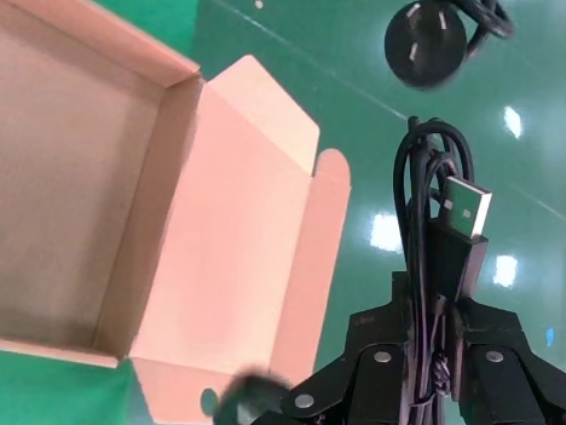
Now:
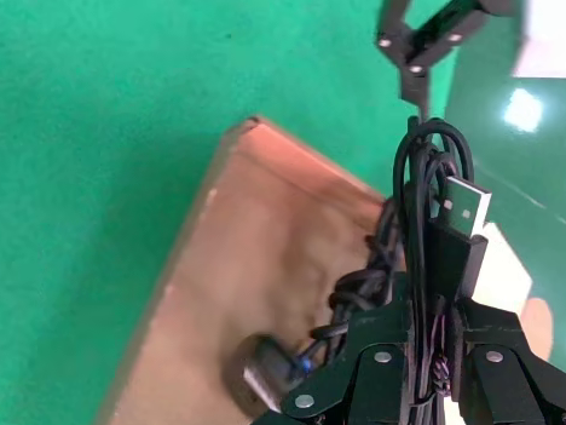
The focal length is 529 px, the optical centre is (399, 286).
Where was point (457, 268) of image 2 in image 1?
on the gripper
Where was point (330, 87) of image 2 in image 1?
out of view
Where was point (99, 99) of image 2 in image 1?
out of view
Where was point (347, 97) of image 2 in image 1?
out of view
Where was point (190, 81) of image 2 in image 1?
out of view
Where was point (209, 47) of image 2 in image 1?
out of view
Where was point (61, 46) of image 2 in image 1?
out of view
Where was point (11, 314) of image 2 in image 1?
out of view
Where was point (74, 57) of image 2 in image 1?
out of view
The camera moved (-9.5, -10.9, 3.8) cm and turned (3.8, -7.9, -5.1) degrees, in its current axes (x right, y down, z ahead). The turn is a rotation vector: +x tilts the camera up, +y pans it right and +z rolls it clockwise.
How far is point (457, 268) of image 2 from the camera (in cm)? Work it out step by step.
In image 1: it moves with the camera, so can't triangulate
Depth by eye ~ 13.8 cm
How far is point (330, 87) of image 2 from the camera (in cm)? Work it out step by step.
In image 1: out of view, so can't triangulate
Depth by eye ~ 40.2 cm
